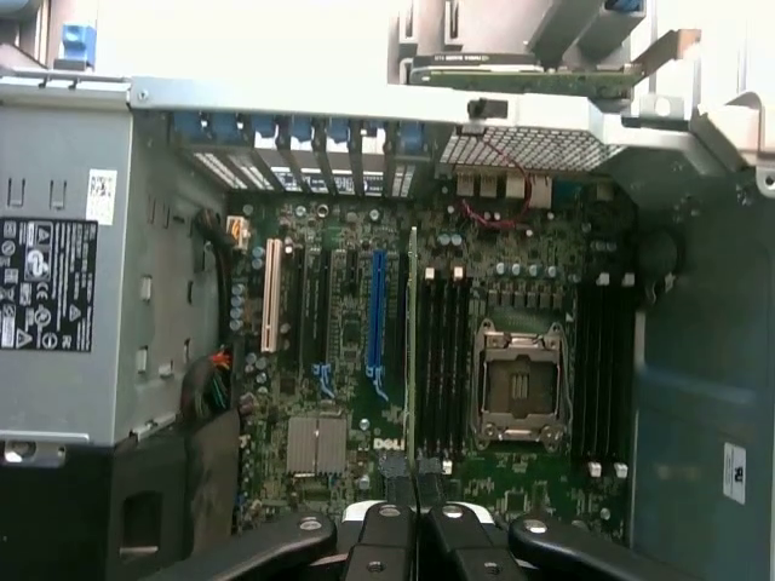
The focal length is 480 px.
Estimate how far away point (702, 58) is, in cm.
41.1
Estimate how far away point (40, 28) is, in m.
0.391
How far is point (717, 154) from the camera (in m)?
0.248
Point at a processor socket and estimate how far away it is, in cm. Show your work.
Pixel: (517, 387)
Endpoints: (517, 440), (523, 333)
Span in the image = √((523 - 517)² + (440 - 333)²) = 107 px
True span ≈ 8.4 cm
Depth = focal length · true span / span in the image = 480 · 8.4 / 107 = 37.7 cm
